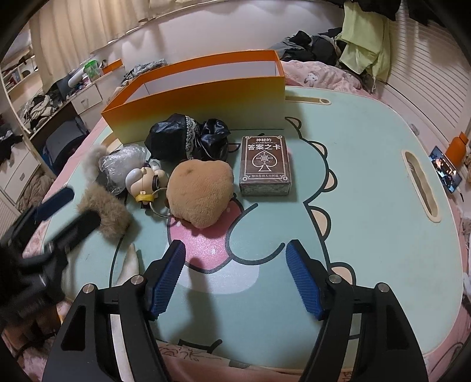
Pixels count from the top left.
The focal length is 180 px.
> With the camera looking straight north, which compass direction, east or west, leads from the tan plush at (200, 189) toward the brown fluffy pouch at (115, 217)?
West.
> To shift the view from the tan plush at (200, 189) toward the brown fluffy pouch at (115, 217), should the camera pan left or right?
Left.
